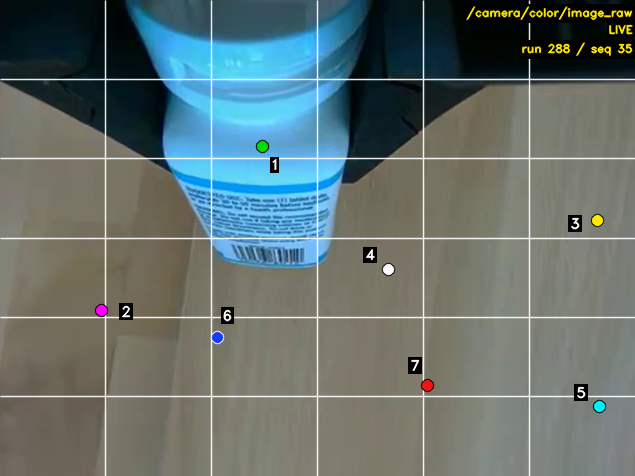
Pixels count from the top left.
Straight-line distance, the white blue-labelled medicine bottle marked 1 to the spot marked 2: 14cm.
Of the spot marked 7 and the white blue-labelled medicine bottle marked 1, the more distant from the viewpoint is the spot marked 7.
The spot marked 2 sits 18cm from the camera.
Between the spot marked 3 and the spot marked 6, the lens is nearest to the spot marked 6.
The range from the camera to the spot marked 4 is 16cm.
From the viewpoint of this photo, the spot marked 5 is 17cm away.
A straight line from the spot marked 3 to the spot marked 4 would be 9cm long.
